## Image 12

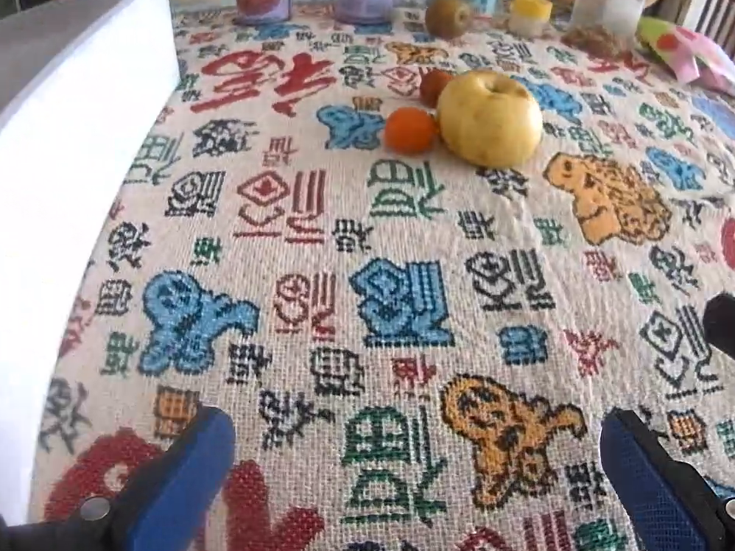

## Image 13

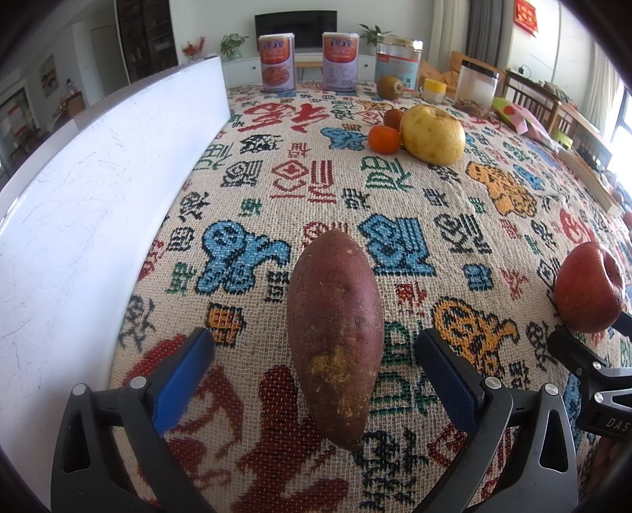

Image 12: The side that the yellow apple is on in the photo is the right.
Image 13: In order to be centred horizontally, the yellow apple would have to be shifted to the left.
